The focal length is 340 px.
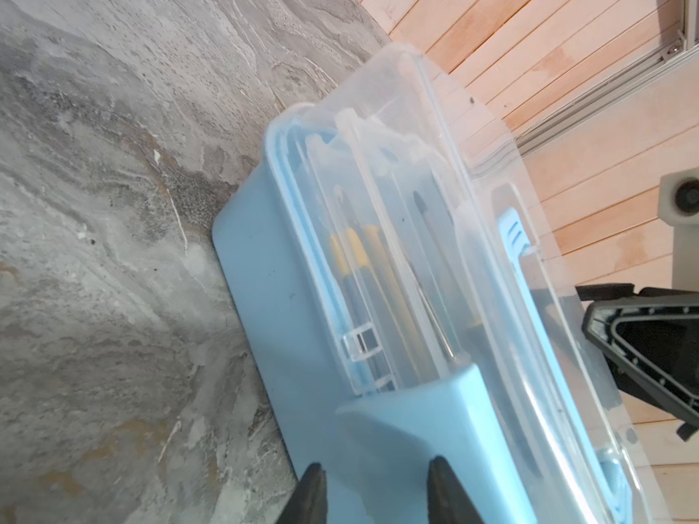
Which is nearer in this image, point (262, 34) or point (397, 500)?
point (397, 500)

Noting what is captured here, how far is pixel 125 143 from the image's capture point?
175mm

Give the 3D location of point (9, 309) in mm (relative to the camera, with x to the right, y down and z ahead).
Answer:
(-114, 16, 123)

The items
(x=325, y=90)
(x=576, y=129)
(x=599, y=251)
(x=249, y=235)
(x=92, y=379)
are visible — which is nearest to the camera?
(x=92, y=379)

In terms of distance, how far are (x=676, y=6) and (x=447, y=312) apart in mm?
810

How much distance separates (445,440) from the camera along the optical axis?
0.295 feet

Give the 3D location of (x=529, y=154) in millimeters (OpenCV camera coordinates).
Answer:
(431, -236, 786)

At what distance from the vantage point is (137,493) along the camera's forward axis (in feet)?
0.41

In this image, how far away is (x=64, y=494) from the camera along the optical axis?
11.3 cm

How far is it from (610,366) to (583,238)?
60.1 cm

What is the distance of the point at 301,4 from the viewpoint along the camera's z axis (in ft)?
1.16

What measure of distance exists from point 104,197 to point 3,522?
4.41 inches

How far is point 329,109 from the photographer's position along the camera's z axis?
134 mm

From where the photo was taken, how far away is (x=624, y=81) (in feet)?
2.12

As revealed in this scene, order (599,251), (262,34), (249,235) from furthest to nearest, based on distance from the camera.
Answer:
(599,251), (262,34), (249,235)

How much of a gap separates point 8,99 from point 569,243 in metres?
0.82

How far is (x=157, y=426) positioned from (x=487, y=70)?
70.3 centimetres

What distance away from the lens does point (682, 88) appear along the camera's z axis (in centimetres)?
60.5

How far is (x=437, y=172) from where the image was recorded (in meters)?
0.11

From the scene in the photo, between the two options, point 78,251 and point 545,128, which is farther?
point 545,128

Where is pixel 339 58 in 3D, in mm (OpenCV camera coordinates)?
(-8, -198, 371)

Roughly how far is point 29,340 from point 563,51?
2.593ft

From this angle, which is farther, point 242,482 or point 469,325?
point 242,482
